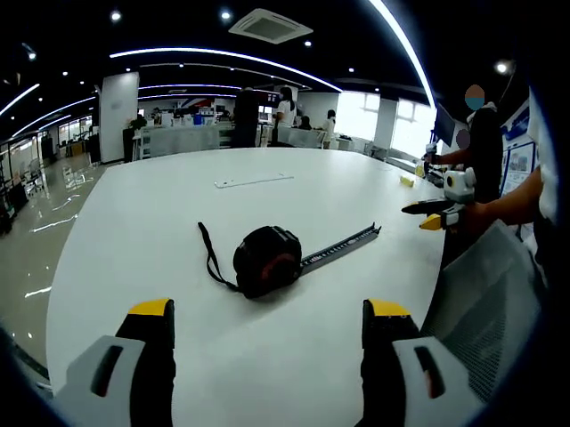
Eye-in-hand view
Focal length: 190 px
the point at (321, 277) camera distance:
272 millimeters
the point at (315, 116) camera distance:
6478 millimeters
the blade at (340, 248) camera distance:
330 millimeters
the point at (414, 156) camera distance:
4210 millimeters
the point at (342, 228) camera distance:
412 millimeters
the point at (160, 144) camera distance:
886 millimeters
